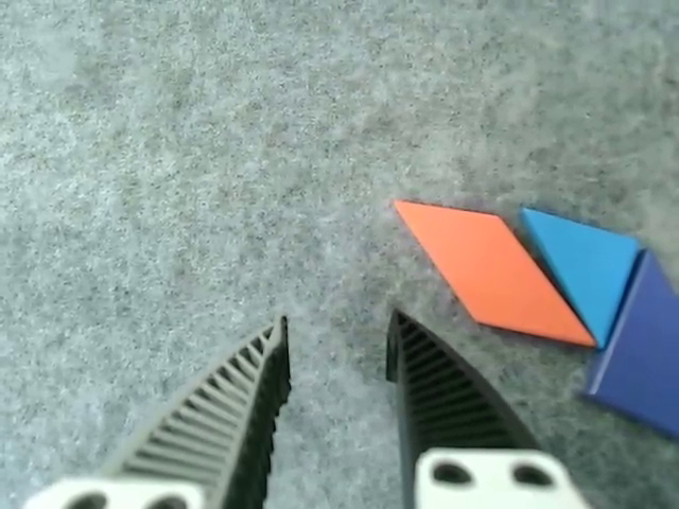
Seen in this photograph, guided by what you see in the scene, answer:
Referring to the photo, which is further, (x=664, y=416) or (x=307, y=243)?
(x=307, y=243)

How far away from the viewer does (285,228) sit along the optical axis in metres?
0.170

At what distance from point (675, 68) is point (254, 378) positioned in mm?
167

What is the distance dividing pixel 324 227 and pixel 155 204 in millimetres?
66

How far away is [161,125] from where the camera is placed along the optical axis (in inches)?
7.47

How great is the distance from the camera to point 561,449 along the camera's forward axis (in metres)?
0.142

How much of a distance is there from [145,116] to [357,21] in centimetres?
9.1

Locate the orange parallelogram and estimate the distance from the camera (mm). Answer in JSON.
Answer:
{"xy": [493, 276], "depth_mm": 148}

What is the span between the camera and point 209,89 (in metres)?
0.190

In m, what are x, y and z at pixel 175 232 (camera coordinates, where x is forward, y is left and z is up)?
(0.177, 0.060, 0.009)

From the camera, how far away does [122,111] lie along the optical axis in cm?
19.5

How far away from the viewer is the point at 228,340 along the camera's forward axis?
166 mm

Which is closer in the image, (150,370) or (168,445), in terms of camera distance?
(168,445)

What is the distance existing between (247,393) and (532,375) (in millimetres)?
93

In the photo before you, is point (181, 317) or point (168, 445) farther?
point (181, 317)

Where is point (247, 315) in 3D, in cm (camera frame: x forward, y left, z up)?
(16.6, 3.2, -2.0)

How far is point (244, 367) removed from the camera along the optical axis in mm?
105

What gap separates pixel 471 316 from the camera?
153mm
